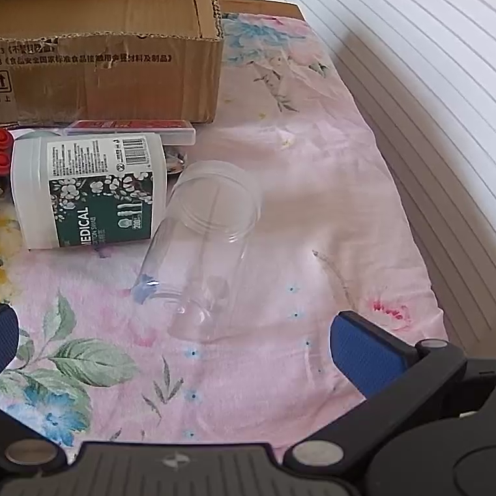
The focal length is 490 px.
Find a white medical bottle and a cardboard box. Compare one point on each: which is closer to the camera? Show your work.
White medical bottle: at (85, 189), depth: about 25.2 cm
Cardboard box: at (143, 18), depth: about 48.2 cm
Compare the depths: 25.2 < 48.2
Closer: white medical bottle
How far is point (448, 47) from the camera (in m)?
0.44
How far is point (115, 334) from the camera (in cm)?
25.1
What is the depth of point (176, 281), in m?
0.28
